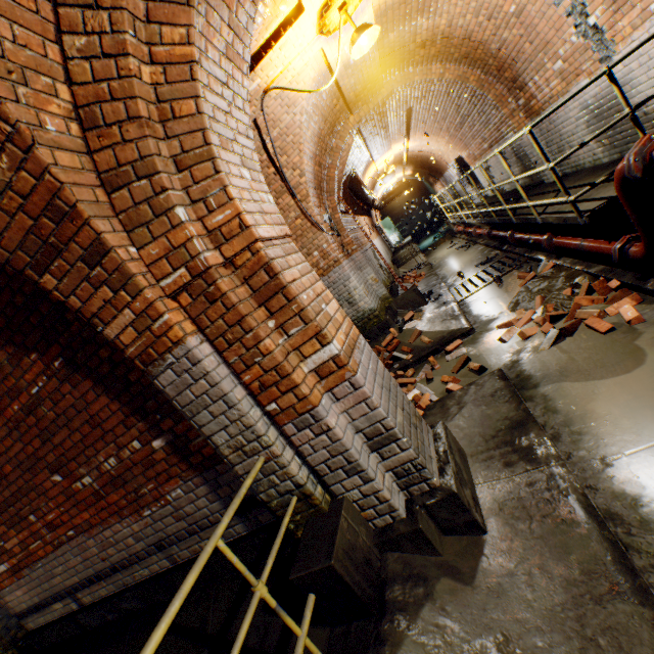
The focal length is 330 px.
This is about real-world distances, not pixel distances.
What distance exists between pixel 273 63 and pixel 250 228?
11.0ft

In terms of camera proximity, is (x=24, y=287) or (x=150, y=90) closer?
(x=150, y=90)

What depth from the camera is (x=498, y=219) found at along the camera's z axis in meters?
7.39

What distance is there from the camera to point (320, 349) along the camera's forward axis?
221 centimetres

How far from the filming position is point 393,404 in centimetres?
249

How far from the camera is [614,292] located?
398 cm

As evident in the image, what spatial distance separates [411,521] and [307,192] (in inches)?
233

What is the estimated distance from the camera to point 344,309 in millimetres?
7410

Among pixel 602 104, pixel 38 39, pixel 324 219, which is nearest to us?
pixel 38 39

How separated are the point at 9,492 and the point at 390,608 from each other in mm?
3937

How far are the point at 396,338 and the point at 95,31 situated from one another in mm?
6101

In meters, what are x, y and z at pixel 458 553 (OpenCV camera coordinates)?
(0.87, 1.50, 2.17)

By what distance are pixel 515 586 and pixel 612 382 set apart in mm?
2010

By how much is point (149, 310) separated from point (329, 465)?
1.58 metres

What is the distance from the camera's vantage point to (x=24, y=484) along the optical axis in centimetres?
329

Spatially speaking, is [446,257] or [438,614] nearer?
[438,614]

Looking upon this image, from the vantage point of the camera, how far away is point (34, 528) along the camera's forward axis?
11.4 ft

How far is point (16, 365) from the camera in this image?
9.16ft

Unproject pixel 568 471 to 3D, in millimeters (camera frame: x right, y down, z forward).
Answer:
(1711, 1023, 2314)

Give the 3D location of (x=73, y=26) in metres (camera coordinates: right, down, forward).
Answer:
(-1.34, -1.59, 1.73)

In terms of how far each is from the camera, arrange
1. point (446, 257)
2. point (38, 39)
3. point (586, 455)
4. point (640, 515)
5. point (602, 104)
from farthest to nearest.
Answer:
point (446, 257) > point (602, 104) > point (586, 455) > point (640, 515) > point (38, 39)

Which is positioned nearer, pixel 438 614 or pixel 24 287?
pixel 438 614

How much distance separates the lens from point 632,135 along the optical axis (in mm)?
4539
